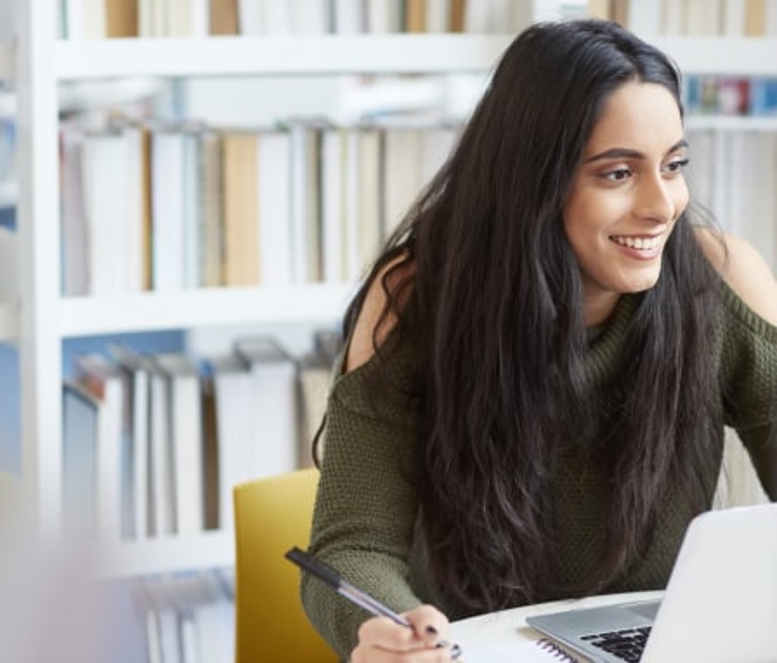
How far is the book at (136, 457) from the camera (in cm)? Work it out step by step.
Endpoints: (126, 348), (147, 537)
True size ≈ 34.3 cm
Apparent size = √((147 − 126)² + (537 − 348)²) = 190 px
Focal length ≈ 1310 px
Distance from the camera = focal length × true size ÷ apparent size = 1310 × 34.3 ÷ 190 = 236.5 cm
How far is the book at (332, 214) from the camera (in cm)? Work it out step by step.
Endpoints: (333, 129), (331, 282)
True size ≈ 28.0 cm
Apparent size = √((333 − 331)² + (282 − 129)²) = 153 px
Distance from the camera = focal length × true size ÷ apparent size = 1310 × 28.0 ÷ 153 = 239.7 cm
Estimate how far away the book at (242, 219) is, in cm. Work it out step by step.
Endpoints: (239, 133), (241, 286)
True size ≈ 27.3 cm
Apparent size = √((241 − 239)² + (286 − 133)²) = 153 px
Distance from the camera = focal length × true size ÷ apparent size = 1310 × 27.3 ÷ 153 = 233.7 cm
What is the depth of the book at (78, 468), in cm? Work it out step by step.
Endpoints: (80, 388), (80, 536)
True size ≈ 26.0 cm
Apparent size = 536 − 388 = 148 px
Distance from the camera = focal length × true size ÷ apparent size = 1310 × 26.0 ÷ 148 = 230.1 cm
